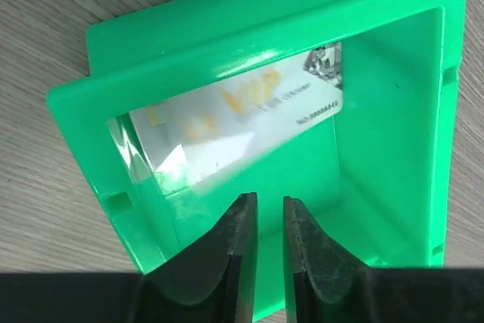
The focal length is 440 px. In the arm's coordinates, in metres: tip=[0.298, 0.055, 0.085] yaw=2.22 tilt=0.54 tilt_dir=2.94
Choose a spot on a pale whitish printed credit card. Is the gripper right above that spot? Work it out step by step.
Pale whitish printed credit card: pixel (213, 127)
Going straight down, the gripper lands at: (218, 136)
Error right in the picture ≈ -0.001 m
Error up in the picture ≈ 0.005 m
Picture right, in the arm's axes = (cos(yaw), sin(yaw)) = (cos(2.22), sin(2.22)) = (-0.605, 0.797)
Picture up, in the arm's axes = (-sin(yaw), cos(yaw)) = (-0.797, -0.605)
Move = error right * picture right + error up * picture up = -0.001 * (-0.605, 0.797) + 0.005 * (-0.797, -0.605) = (-0.003, -0.004) m
New position = tip + move = (0.298, 0.055) + (-0.003, -0.004) = (0.295, 0.051) m
Length of the move = sqrt((-0.003)^2 + (-0.004)^2) = 0.005 m
Lined up (within 0.02 m)? 0.005 < 0.02, so yes
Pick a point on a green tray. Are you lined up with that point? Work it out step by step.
Green tray: pixel (364, 167)
Going straight down, the gripper lands at: (218, 136)
Error right in the picture ≈ 0.071 m
Error up in the picture ≈ -0.029 m
Picture right, in the arm's axes = (cos(yaw), sin(yaw)) = (cos(2.22), sin(2.22)) = (-0.605, 0.797)
Picture up, in the arm's axes = (-sin(yaw), cos(yaw)) = (-0.797, -0.605)
Move = error right * picture right + error up * picture up = 0.071 * (-0.605, 0.797) + (-0.029) * (-0.797, -0.605) = (-0.020, 0.074) m
New position = tip + move = (0.298, 0.055) + (-0.020, 0.074) = (0.278, 0.129) m
Length of the move = sqrt((-0.020)^2 + 0.074^2) = 0.077 m
Lined up (within 0.02 m)? 0.077 >= 0.02, so no
